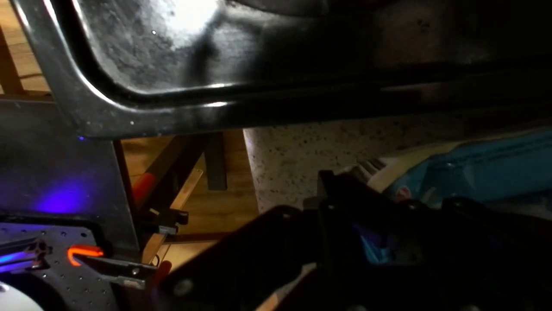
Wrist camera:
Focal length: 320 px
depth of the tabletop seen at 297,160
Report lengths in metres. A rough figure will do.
0.23 m

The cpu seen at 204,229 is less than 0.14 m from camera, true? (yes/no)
not in view

